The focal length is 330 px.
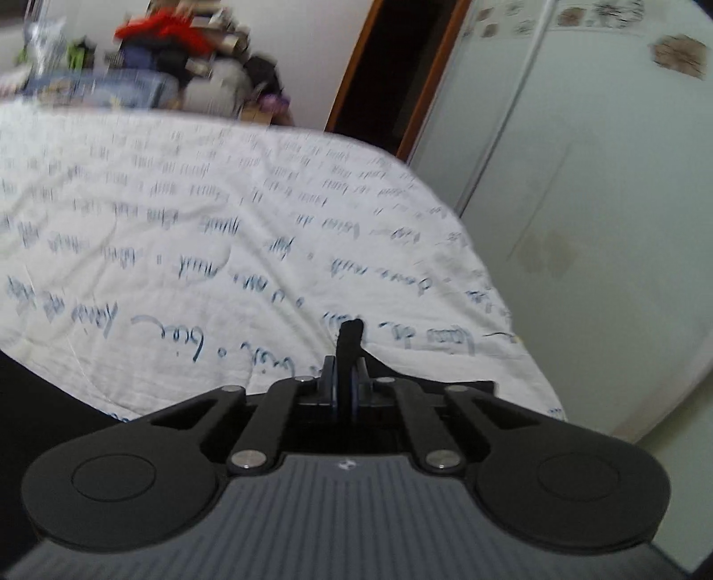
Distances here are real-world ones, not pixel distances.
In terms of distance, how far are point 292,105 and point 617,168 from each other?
2.479 meters

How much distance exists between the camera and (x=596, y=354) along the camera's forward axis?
0.392 m

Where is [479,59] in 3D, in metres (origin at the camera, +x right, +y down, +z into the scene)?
(0.495, -0.848, 0.965)

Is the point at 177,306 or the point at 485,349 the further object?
the point at 485,349

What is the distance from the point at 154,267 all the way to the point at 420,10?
4.139 m

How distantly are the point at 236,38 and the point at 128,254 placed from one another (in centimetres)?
233.4

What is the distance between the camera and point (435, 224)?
37.8cm

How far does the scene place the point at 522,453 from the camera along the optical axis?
5.3 centimetres

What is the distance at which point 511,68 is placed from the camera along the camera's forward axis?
28.90 inches

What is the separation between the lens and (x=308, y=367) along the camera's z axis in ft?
0.619

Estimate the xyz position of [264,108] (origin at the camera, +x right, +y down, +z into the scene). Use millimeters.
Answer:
(-582, -1233, 2043)

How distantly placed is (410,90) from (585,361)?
13.697 ft

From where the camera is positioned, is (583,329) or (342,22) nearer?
(583,329)

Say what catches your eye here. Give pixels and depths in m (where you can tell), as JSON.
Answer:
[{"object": "bed cover", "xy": [223, 223], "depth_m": 0.281}, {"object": "dark doorway", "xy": [392, 67], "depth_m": 3.299}, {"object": "pants", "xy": [350, 339]}]

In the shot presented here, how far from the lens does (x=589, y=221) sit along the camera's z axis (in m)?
0.448

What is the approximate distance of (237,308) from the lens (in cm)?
20.8

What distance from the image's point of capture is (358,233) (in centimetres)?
32.3

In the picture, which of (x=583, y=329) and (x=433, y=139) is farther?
(x=433, y=139)
